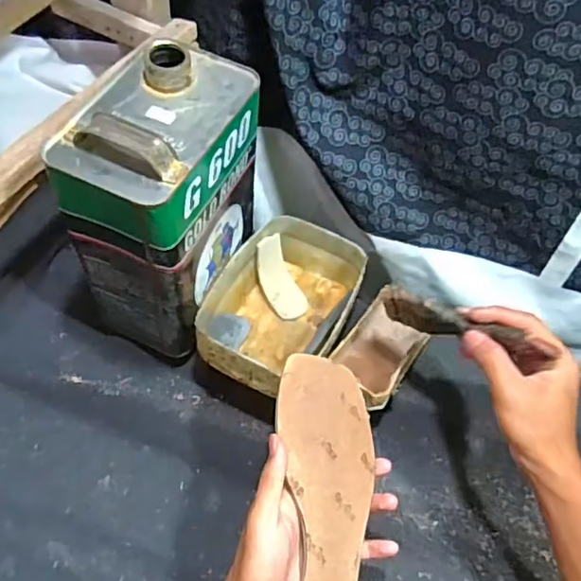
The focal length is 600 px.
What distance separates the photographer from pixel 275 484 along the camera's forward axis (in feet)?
1.362

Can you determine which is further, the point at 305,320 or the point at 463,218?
the point at 463,218

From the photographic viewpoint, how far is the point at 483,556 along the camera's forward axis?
53.0cm

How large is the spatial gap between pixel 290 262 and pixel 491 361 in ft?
0.905

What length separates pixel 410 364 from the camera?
0.584 meters

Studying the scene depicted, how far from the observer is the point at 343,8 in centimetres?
64.1

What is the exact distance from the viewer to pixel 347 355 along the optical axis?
606mm

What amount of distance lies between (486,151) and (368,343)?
0.820ft

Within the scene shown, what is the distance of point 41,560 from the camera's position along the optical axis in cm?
48.8

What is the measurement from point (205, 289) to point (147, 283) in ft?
0.214

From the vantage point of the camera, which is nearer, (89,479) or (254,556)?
(254,556)

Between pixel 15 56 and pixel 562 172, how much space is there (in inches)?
27.12

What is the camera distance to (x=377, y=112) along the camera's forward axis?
0.694 metres

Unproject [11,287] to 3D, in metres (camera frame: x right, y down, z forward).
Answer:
(-0.295, -0.004, 0.631)

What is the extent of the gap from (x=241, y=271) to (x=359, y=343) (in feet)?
0.471

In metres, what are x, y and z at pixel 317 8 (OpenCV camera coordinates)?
(0.028, -0.296, 0.627)

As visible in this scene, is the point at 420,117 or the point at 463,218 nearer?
the point at 420,117

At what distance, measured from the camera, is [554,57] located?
549mm

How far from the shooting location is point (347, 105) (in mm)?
704

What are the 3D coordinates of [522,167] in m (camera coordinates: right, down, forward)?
(0.253, -0.134, 0.649)

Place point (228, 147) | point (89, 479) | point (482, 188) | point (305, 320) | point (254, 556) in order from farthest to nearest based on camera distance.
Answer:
point (482, 188) > point (305, 320) > point (89, 479) > point (228, 147) > point (254, 556)

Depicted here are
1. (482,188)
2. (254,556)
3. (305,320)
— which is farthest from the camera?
(482,188)
